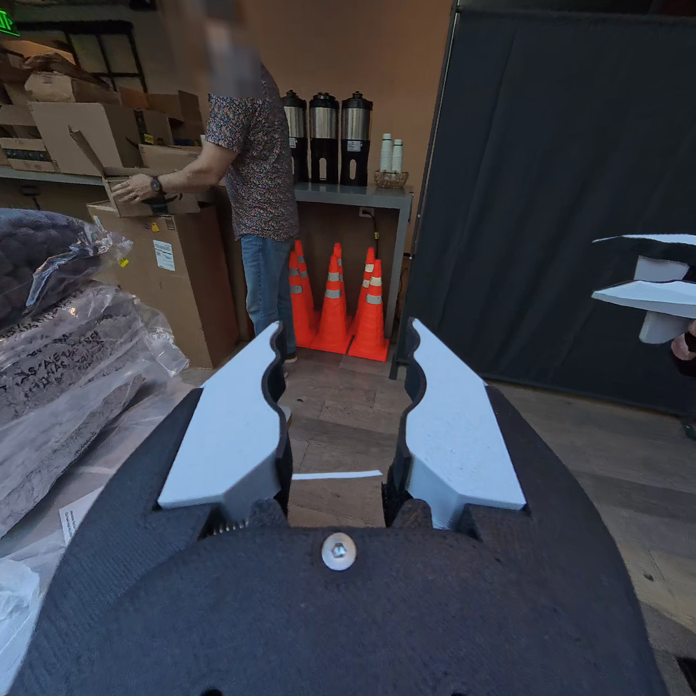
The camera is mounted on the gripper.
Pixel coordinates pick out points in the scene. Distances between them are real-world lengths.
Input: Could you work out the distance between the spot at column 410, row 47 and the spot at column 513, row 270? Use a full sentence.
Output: Measured point to point, the spot at column 410, row 47 and the spot at column 513, row 270 are 3327 mm apart.
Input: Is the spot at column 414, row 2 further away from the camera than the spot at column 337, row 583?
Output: yes
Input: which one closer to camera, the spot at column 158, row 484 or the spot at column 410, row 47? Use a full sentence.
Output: Between the spot at column 410, row 47 and the spot at column 158, row 484, the nearer to the camera turns out to be the spot at column 158, row 484.
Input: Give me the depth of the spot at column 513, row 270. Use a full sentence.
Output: The scene depth at the spot at column 513, row 270 is 1573 mm.
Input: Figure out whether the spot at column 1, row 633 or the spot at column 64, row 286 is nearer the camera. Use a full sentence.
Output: Looking at the spot at column 64, row 286 and the spot at column 1, row 633, what sits nearer the lens is the spot at column 1, row 633.
